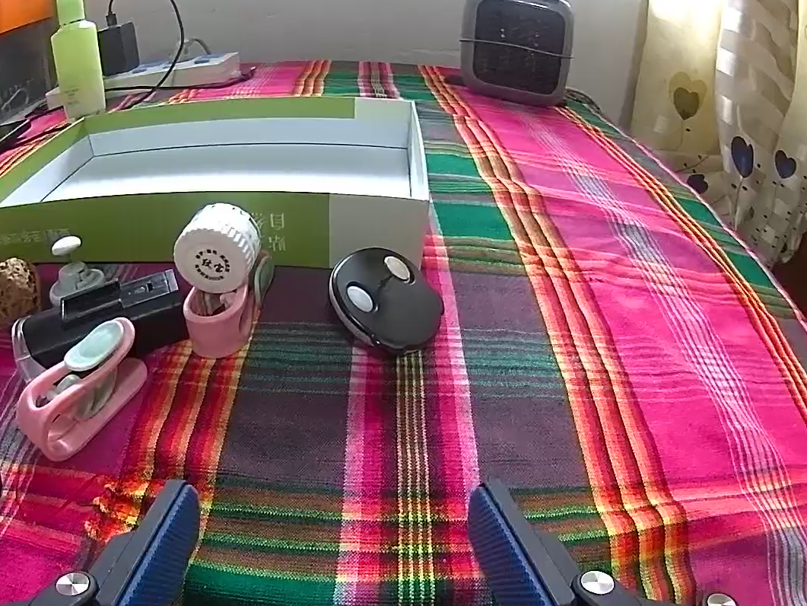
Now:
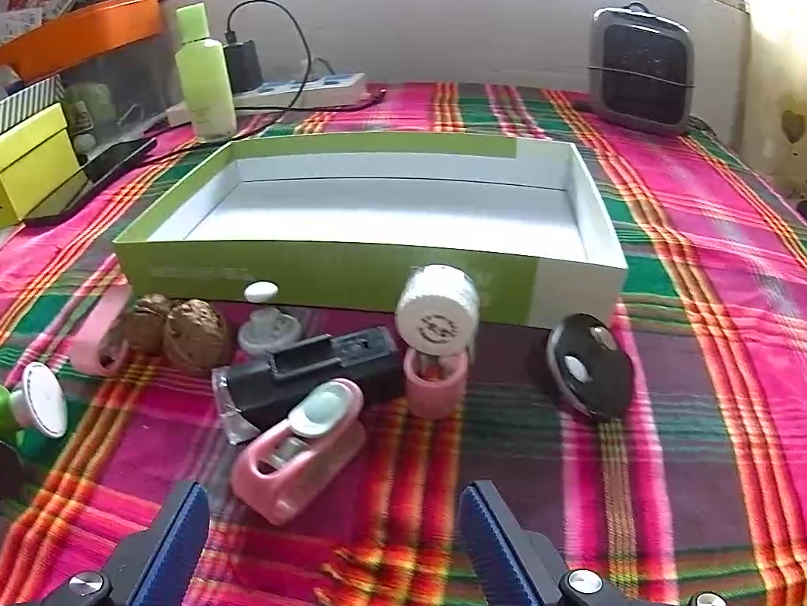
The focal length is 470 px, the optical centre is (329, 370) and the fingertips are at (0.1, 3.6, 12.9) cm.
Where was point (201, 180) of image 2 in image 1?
[52, 153]
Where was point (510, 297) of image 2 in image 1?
[306, 237]
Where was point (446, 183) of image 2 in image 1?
[286, 147]
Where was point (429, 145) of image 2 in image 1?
[271, 109]
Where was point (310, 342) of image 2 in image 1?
[100, 287]
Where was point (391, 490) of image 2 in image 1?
[164, 425]
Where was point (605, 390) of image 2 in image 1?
[394, 321]
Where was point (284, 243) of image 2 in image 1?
[95, 199]
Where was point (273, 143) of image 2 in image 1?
[125, 116]
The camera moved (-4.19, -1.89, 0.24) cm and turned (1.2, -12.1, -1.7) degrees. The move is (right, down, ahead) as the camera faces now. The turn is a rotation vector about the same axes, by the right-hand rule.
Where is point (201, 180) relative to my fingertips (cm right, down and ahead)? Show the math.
In image 1: (52, 153)
Lens distortion: too large to triangulate
Depth ≈ 28.9 cm
Right of the camera ≈ -8.6 cm
Down from the camera ≈ -12.8 cm
From the fingertips = (right, down, depth) − fingertips = (-8.6, -12.8, 28.9) − (0.1, 3.6, 12.9) = (-8.7, -16.4, 16.0) cm
Between the fingers? no
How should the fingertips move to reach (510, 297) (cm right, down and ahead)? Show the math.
In image 1: (306, 237)
Lens distortion: too large to triangulate
Depth ≈ 17.8 cm
Right of the camera ≈ 7.3 cm
Down from the camera ≈ -3.0 cm
From the fingertips = (right, down, depth) − fingertips = (7.3, -3.0, 17.8) − (0.1, 3.6, 12.9) = (7.2, -6.6, 4.9) cm
Between the fingers? no
